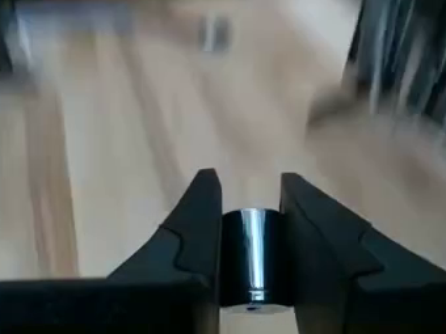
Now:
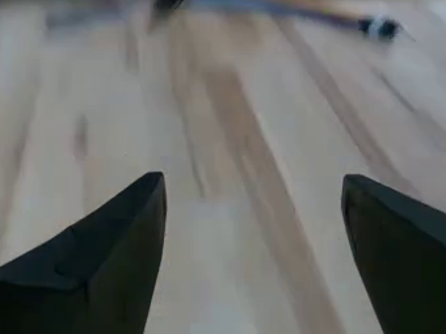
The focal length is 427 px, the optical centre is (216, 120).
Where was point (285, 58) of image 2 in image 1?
[114, 75]
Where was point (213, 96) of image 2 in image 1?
[29, 128]
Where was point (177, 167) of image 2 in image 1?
out of view
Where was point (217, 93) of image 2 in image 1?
[34, 125]
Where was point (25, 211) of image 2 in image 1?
out of view
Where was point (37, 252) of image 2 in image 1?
on the gripper
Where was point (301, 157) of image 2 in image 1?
[98, 187]
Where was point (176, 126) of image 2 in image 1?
out of view
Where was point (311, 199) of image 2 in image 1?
[95, 231]
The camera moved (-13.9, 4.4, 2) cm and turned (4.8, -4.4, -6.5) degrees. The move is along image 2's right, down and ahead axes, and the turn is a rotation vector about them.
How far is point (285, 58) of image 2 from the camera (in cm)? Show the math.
In image 1: (114, 75)
Lens distortion: small
With the camera's turn undone = (114, 75) rotated by (-4.8, 4.4, 6.5) degrees = (152, 102)
Parallax in x = 152 − 285 = -133 px
Pixels from centre = 152 − 216 = -64 px
Depth = (focal length × move right − pixels from centre × move ahead) ÷ parallax = (427 × (-13.9) − (-64) × 2) ÷ (-133) = (-5935.3 − (-128)) ÷ (-133) = -5807.3 ÷ (-133) = 43.7 cm
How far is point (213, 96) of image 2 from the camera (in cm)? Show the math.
In image 1: (29, 128)
Lens distortion: small
With the camera's turn undone = (29, 128) rotated by (-4.8, 4.4, 6.5) degrees = (65, 144)
Parallax in x = 65 − 213 = -148 px
Pixels from centre = 65 − 216 = -151 px
Depth = (focal length × move right − pixels from centre × move ahead) ÷ parallax = (427 × (-13.9) − (-151) × 2) ÷ (-148) = (-5935.3 − (-302)) ÷ (-148) = -5633.3 ÷ (-148) = 38.1 cm
